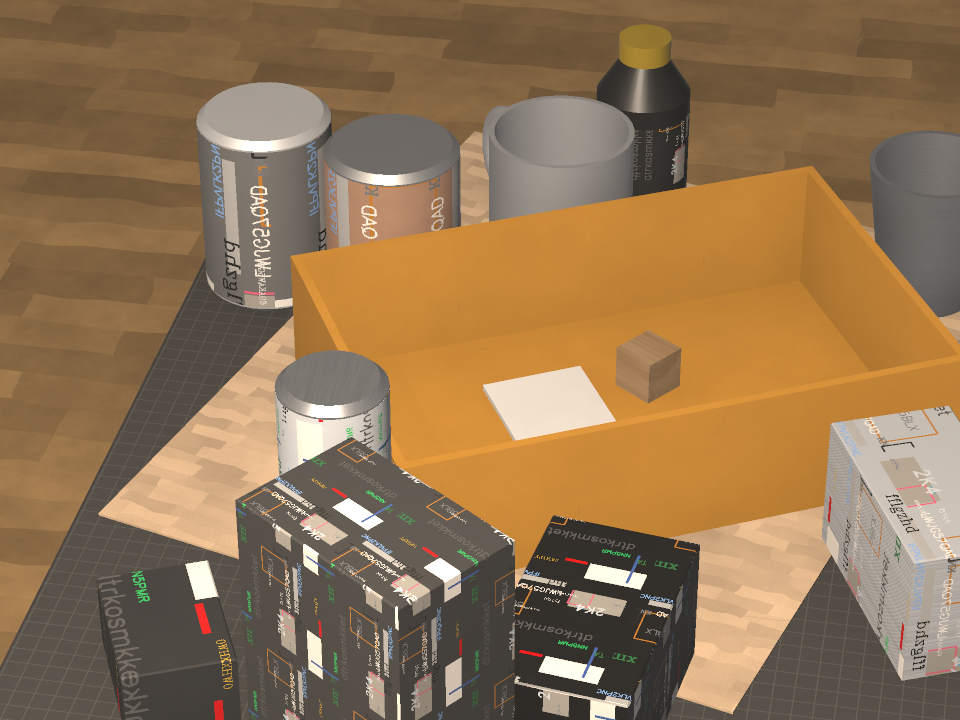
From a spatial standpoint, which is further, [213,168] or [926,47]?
[926,47]

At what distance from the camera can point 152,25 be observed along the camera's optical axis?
325.0 centimetres

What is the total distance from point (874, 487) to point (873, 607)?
0.201 ft

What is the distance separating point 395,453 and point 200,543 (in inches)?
5.02

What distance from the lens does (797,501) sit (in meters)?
1.46

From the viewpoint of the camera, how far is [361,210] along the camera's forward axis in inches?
60.37

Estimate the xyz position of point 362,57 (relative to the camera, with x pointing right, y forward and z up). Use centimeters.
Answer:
(-13.0, 318.6, 33.6)

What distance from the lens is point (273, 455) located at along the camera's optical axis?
150.1cm

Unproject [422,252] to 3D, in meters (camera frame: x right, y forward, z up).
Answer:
(-0.031, 1.541, 0.058)

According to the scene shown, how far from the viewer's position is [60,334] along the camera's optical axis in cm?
273.2

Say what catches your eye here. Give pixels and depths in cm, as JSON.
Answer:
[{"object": "can", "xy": [261, 189], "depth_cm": 156.4}]

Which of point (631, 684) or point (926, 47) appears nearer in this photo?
point (631, 684)

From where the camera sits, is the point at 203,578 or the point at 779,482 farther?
the point at 779,482

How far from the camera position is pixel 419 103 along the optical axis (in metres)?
3.10

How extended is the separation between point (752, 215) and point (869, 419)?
22.6 cm

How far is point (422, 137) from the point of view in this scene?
5.100ft

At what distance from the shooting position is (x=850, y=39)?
10.558ft

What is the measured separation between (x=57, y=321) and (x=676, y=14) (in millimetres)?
889
